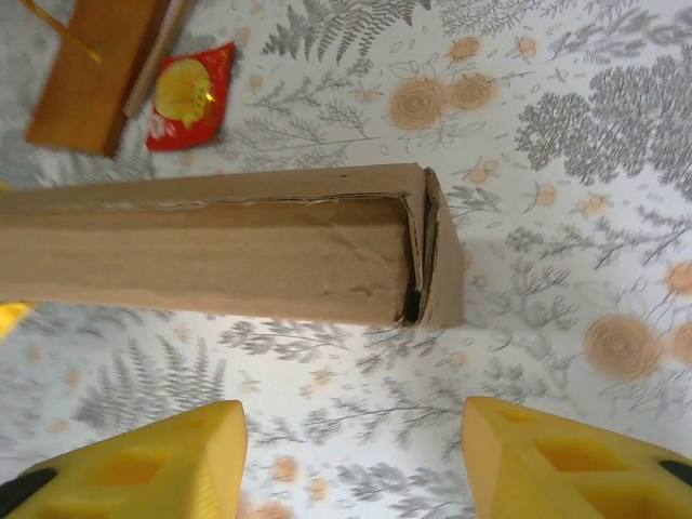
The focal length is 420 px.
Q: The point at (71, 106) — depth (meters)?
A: Depth: 0.433 meters.
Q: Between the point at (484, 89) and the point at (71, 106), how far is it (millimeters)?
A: Roughly 408 millimeters in a straight line.
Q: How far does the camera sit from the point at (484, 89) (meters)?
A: Roughly 0.314 meters.
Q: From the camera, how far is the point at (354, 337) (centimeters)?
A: It's about 30.5 centimeters away.
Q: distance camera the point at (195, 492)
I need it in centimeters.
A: Roughly 6.5 centimeters from the viewpoint.
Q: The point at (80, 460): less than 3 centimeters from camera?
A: no
